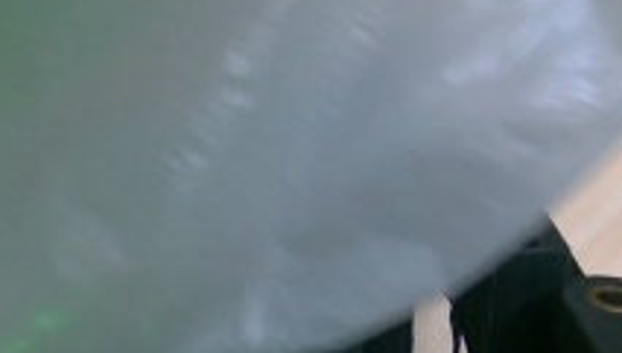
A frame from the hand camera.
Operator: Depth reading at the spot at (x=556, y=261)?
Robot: 7.7 centimetres
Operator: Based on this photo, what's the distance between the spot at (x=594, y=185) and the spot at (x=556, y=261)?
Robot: 13.5 centimetres
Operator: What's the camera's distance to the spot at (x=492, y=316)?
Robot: 7.8 centimetres
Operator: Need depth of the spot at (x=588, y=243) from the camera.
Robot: 18.2 centimetres
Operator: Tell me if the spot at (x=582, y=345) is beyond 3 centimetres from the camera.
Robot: yes
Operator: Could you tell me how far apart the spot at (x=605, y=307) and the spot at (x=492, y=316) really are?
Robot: 1.4 centimetres
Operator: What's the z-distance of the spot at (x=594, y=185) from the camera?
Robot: 19.7 centimetres
